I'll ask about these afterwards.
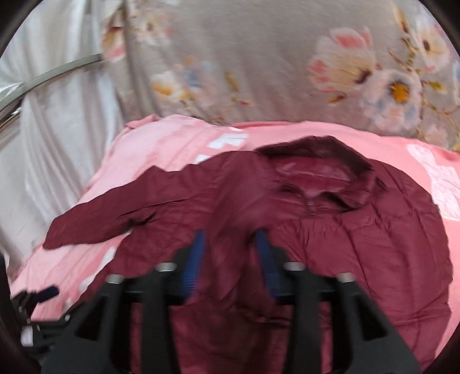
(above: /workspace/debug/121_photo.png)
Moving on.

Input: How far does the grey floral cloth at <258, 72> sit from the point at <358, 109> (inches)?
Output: 11.2 inches
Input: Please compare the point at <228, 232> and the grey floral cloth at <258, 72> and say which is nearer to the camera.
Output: The point at <228, 232>
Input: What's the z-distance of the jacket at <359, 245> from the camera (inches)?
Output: 6.7 inches
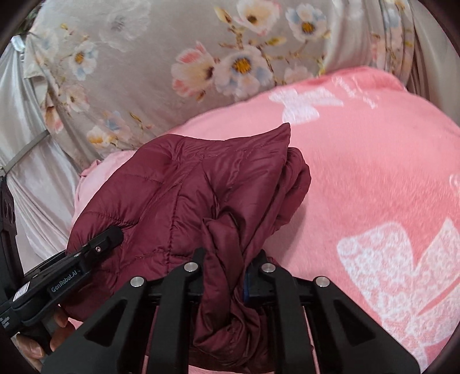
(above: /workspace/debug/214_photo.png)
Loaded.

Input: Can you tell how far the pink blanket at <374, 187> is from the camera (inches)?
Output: 8.2 inches
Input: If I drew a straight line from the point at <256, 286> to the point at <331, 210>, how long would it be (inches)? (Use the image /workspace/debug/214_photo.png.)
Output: 7.9 inches
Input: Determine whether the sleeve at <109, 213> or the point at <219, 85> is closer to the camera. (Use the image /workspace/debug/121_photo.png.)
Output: The sleeve at <109, 213>
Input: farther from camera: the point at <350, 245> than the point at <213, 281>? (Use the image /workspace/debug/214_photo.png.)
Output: Yes
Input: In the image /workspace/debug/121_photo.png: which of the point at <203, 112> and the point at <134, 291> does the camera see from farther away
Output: The point at <203, 112>
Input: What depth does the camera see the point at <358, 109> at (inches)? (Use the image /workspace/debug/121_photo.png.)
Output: 13.6 inches
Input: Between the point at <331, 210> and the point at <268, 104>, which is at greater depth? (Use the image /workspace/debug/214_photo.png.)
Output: The point at <268, 104>
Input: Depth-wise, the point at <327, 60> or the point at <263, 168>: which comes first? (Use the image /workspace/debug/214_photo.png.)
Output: The point at <263, 168>
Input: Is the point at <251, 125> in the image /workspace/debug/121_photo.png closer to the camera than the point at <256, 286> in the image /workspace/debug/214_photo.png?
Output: No
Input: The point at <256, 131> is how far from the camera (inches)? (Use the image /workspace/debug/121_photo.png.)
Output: 19.4 inches
